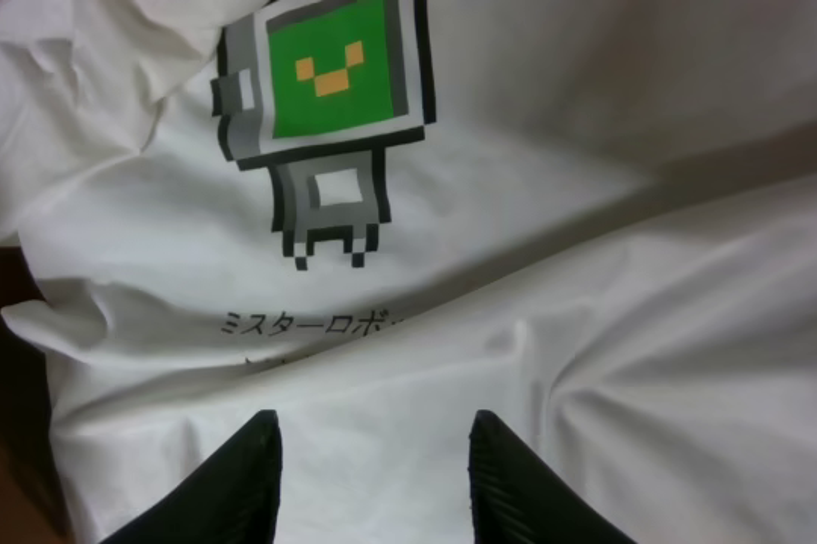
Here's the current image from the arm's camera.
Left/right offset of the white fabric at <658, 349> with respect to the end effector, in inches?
The lateral offset of the white fabric at <658, 349> from the gripper fingertips is 4.0 inches right.

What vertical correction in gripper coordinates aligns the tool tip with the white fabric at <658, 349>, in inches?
The TCP, moving up or down in the tool frame to center on the white fabric at <658, 349>, needs to go 1.1 inches down.

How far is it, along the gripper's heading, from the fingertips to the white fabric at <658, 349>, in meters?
The forward offset of the white fabric at <658, 349> from the gripper's fingertips along the gripper's pointing direction is 0.078 meters.

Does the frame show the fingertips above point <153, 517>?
Yes.

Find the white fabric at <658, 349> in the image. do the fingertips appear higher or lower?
The fingertips are lower in the image.

